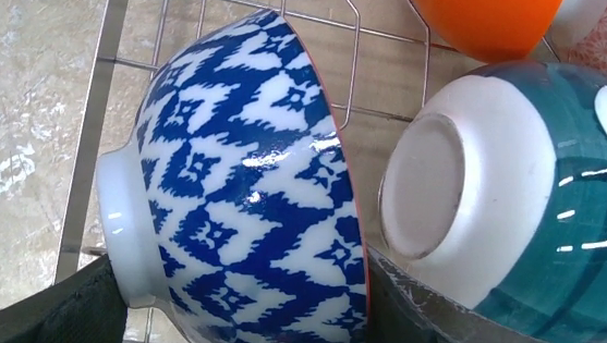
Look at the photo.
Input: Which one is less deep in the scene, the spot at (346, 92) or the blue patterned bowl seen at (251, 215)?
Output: the blue patterned bowl seen at (251, 215)
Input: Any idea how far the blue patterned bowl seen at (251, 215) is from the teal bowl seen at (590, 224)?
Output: ~9.9 cm
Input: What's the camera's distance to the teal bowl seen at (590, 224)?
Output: ~13.5 cm
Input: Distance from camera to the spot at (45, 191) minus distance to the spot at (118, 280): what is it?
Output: ~11.8 cm
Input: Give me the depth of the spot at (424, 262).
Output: ~16.7 cm
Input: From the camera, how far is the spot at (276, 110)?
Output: ~10.0 cm
